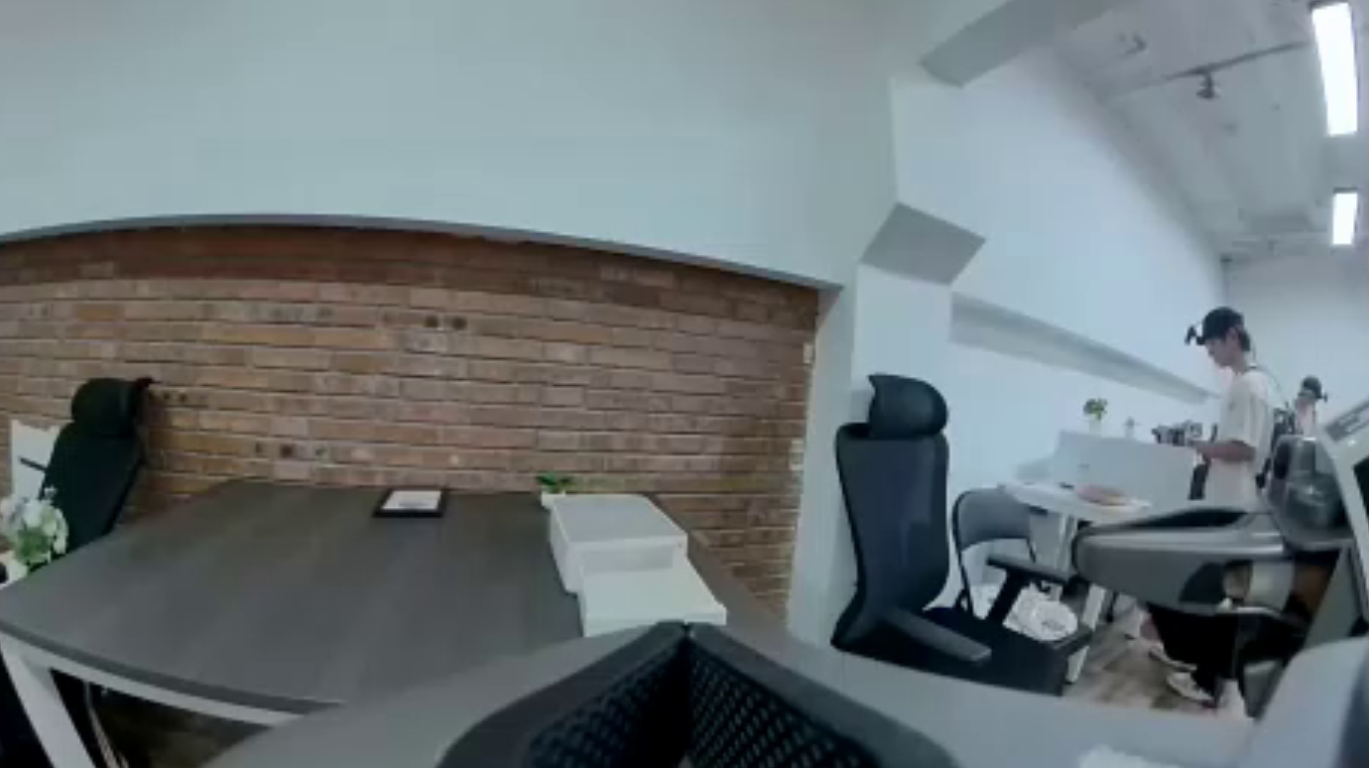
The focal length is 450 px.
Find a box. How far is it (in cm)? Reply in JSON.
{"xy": [629, 555], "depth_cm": 69.4}
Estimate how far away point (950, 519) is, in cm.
134.5
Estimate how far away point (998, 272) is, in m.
1.433
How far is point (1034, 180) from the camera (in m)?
1.451
